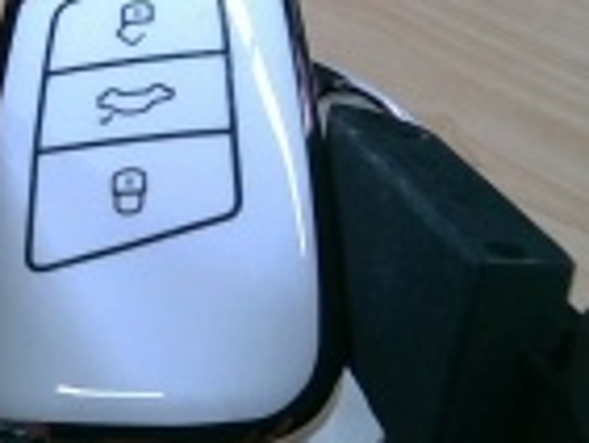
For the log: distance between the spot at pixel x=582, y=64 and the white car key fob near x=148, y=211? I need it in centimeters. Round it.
35 centimeters.
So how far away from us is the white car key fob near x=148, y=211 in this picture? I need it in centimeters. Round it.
10 centimeters.
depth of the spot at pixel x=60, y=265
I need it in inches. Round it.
4 inches.
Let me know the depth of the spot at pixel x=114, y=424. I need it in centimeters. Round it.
9 centimeters.
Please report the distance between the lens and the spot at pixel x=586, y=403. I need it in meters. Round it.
0.07 meters.
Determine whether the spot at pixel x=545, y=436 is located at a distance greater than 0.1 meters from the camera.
No.
